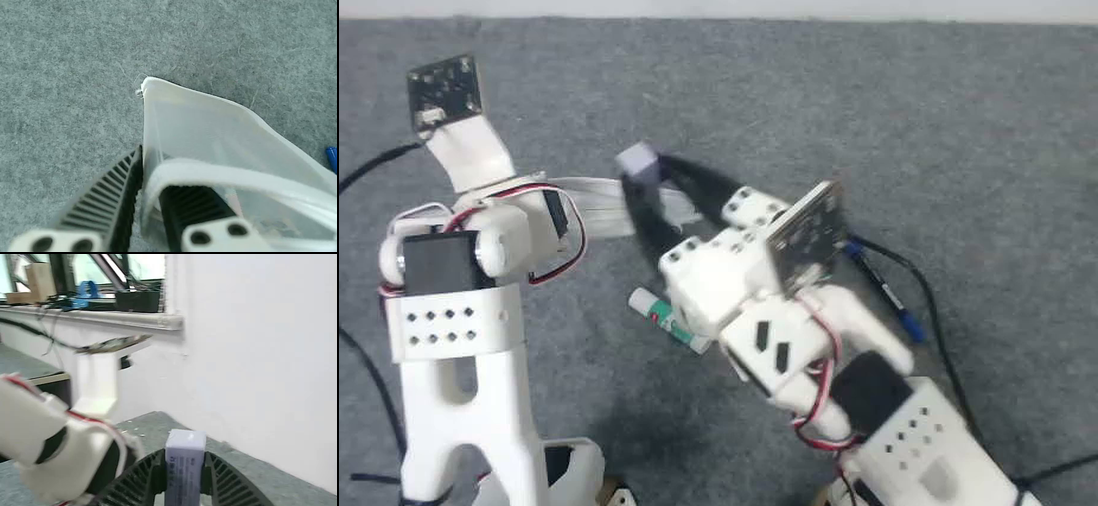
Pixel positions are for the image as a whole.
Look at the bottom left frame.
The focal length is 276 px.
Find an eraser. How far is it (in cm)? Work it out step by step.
Location: (184, 493)
Endpoints: (167, 488), (200, 491)
Span in the image = √((200 - 167)² + (491 - 488)²) = 33 px
Physical span ≈ 1.4 cm
Depth = focal length × physical span / span in the image = 276 × 1.4 / 33 = 11.7 cm
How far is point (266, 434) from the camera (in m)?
0.57
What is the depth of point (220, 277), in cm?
54.0
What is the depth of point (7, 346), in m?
1.90
